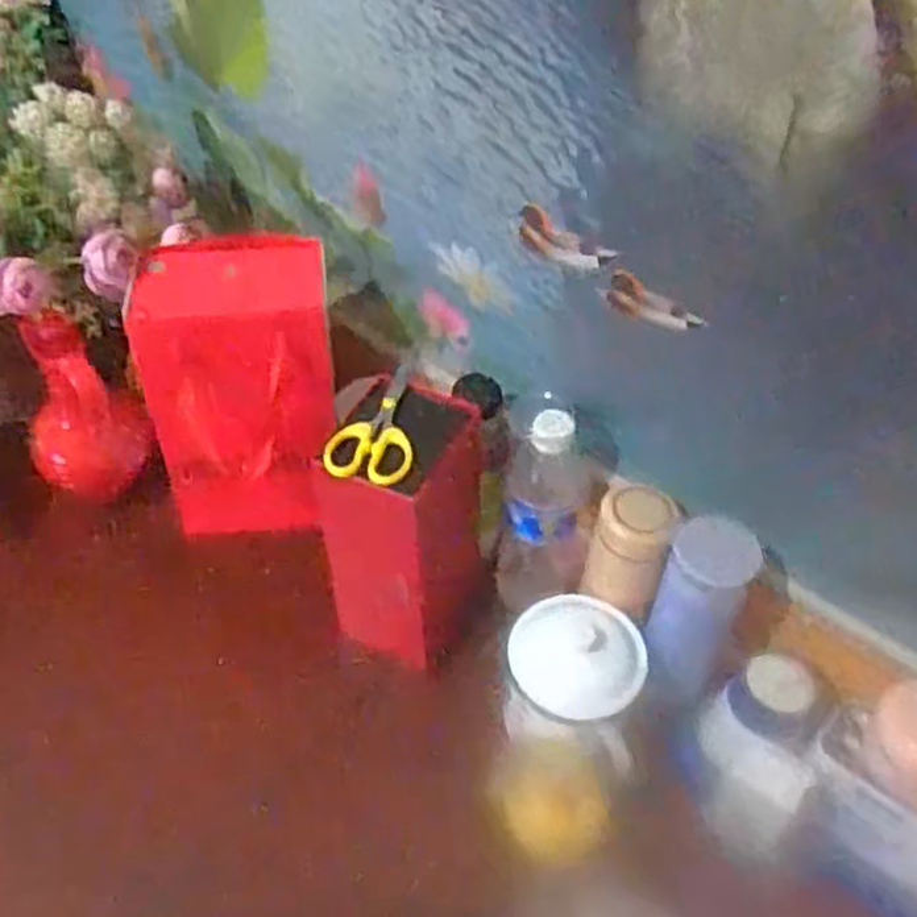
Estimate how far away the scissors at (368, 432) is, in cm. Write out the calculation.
Opposite edges: (400, 367), (400, 483)
True size parallel to the image plane ≈ 8.6 cm
Size in the image = 483 − 367 = 116 px
Focal length ≈ 940 px
Distance from the camera = focal length × true size ÷ size in the image = 940 × 8.6 ÷ 116 = 69.7 cm
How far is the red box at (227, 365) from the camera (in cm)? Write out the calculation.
Opposite edges: (227, 234), (227, 534)
True size parallel to the image plane ≈ 26.4 cm
Size in the image = 534 − 234 = 300 px
Distance from the camera = focal length × true size ÷ size in the image = 940 × 26.4 ÷ 300 = 82.7 cm
